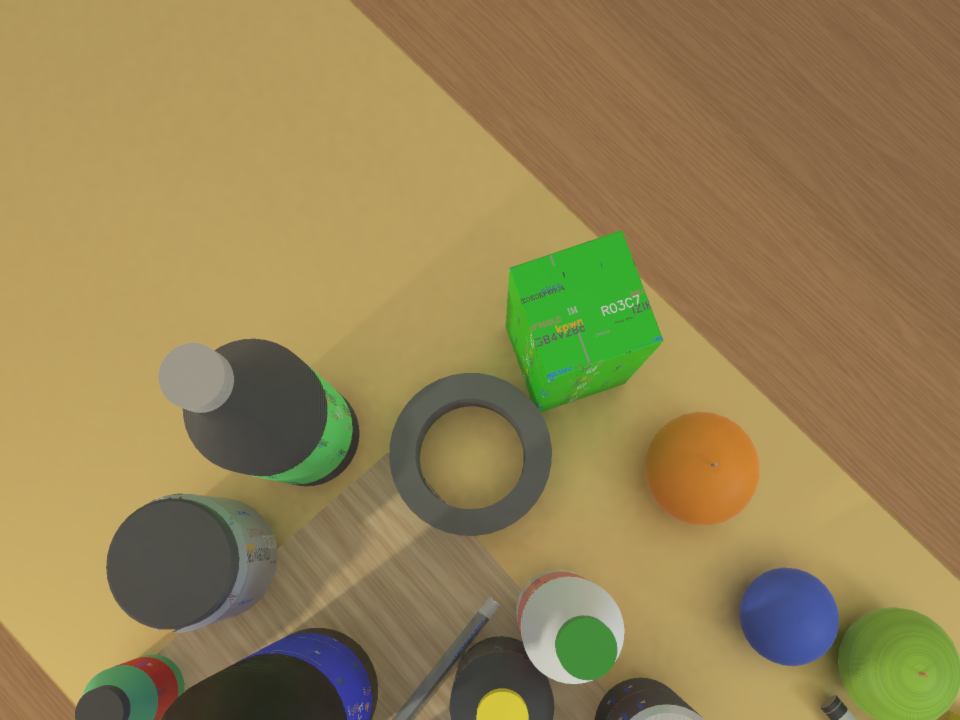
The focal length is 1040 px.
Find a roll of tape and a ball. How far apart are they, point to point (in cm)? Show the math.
Roll of tape: at (444, 403), depth ~ 72.2 cm
Ball: at (789, 616), depth ~ 68.1 cm
Offset across the image ~ 26.5 cm
Depth offset = 72.2 - 68.1 = 4.1 cm
Straight-line distance = sqrt(offset across the image**2 + depth offset**2) = sqrt(26.5**2 + 4.1**2) = 26.8 cm
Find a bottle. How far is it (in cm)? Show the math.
Pixel: (261, 411)
Edges: (244, 473), (272, 342)
Apparent size = sqrt((272 - 244)**2 + (473 - 342)**2) = 134 px
Real size ~ 7.4 cm
Depth = focal length * real size / apparent size = 1040 * 7.4 / 134 = 57.4 cm
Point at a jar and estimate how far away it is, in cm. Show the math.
Pixel: (190, 561)
Edges: (169, 495), (212, 623)
Apparent size = sqrt((212 - 169)**2 + (623 - 495)**2) = 135 px
Real size ~ 8.4 cm
Depth = focal length * real size / apparent size = 1040 * 8.4 / 135 = 64.7 cm
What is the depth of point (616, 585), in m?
0.748
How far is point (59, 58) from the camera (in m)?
0.818
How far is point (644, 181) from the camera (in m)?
1.477
